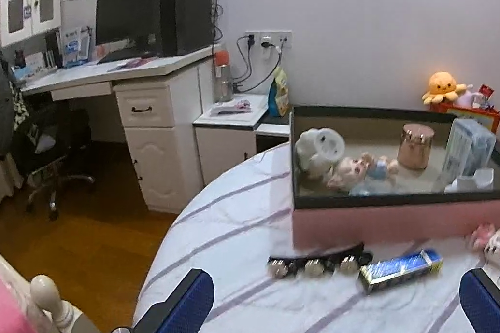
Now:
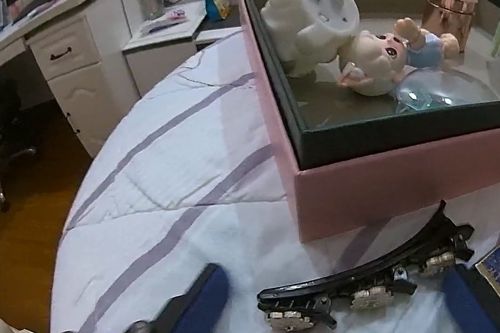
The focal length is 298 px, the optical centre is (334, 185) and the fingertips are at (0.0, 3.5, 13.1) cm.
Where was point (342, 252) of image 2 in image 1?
[309, 253]
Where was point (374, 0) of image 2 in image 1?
[373, 132]
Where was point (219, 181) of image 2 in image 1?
[263, 218]
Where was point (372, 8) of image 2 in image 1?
[372, 137]
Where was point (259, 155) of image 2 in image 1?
[284, 211]
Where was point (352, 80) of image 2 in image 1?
[334, 183]
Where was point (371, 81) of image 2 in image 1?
[344, 184]
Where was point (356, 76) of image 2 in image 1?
[336, 181]
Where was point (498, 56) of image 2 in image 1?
[445, 171]
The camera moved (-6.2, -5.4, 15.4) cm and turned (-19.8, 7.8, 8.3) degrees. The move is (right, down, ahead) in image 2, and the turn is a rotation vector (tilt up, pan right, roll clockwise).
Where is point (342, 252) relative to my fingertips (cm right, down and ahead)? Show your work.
In image 1: (309, 253)
Lens distortion: small
With the camera's turn undone = (309, 253) rotated by (19.8, -7.8, -8.3) degrees = (271, 155)
Shift in y = 155 - 252 = -97 px
Pixels from centre = 155 - 185 = -30 px
Depth = (focal length · move down - pixels from centre · move ahead) / shift = (298 · (-5.4) - (-30) · 15.4) / (-97) = (-1609.2 - (-462)) / (-97) = -1147.2 / (-97) = 11.8 cm
Right of the camera = (x - centre x) · depth / focal length = (342 - 334) · 11.8 / 298 = 0.3 cm
Down from the camera = (y - centre y) · depth / focal length = (252 - 185) · 11.8 / 298 = 2.7 cm
From the fingertips = (right, down, depth) - fingertips = (0.3, 2.7, 11.8) - (0.0, 3.5, 13.1) = (0.3, -0.8, -1.3) cm
If I closed now, would that point be between the fingertips? maybe
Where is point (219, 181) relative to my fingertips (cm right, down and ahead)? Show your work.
In image 1: (263, 218)
Lens distortion: small
With the camera's turn undone = (263, 218) rotated by (19.8, -7.8, -8.3) degrees = (215, 127)
Shift in y = 127 - 181 = -54 px
Pixels from centre = 127 - 185 = -58 px
Depth = (focal length · move down - pixels from centre · move ahead) / shift = (298 · (-5.4) - (-58) · 15.4) / (-54) = (-1609.2 - (-893.2)) / (-54) = -716 / (-54) = 13.3 cm
Right of the camera ≈ -5.4 cm
Down from the camera ≈ -0.2 cm
From the fingertips = (right, down, depth) - fingertips = (-5.4, -0.2, 13.3) - (0.0, 3.5, 13.1) = (-5.4, -3.7, 0.2) cm
If I closed now, would that point be between the fingertips? no
